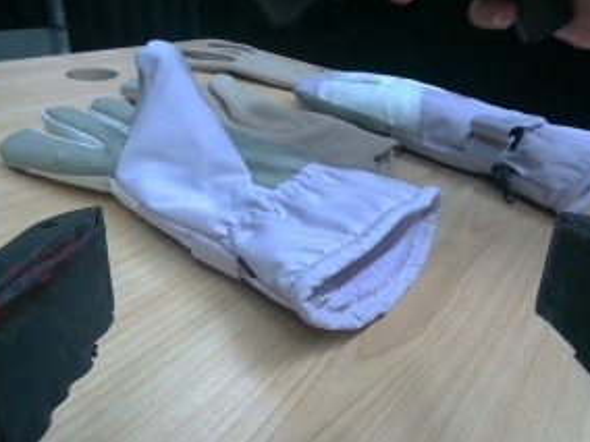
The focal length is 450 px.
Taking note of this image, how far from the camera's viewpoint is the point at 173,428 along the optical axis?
139 mm

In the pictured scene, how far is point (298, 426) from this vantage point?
0.145 metres

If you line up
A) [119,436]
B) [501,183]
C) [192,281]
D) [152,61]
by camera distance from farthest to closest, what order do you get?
[501,183] → [152,61] → [192,281] → [119,436]

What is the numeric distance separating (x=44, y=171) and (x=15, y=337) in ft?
0.710

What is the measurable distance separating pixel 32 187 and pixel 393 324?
0.208 metres

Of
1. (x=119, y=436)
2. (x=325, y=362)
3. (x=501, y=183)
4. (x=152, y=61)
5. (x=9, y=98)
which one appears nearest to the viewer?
(x=119, y=436)

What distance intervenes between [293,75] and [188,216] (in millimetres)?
311

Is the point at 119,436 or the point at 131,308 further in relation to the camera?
the point at 131,308

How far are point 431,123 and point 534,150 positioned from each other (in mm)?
72

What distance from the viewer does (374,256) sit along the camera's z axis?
0.635 ft

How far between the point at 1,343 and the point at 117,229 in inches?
6.84

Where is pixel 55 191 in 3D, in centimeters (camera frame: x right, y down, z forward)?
(-13.4, -1.6, 24.8)

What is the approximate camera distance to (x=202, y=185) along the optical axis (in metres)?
0.211

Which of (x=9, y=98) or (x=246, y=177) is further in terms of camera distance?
(x=9, y=98)

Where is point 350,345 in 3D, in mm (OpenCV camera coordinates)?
(21, 49, 177)

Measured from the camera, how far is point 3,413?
6.0 cm

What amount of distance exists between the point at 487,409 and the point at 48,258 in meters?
0.150

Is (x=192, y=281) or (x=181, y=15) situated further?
(x=181, y=15)

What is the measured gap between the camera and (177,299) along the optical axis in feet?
0.615

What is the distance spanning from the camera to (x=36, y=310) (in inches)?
2.63

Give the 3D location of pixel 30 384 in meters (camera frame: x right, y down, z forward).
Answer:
(-0.039, 0.024, 0.066)

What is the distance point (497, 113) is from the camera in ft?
1.052

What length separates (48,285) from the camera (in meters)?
0.070
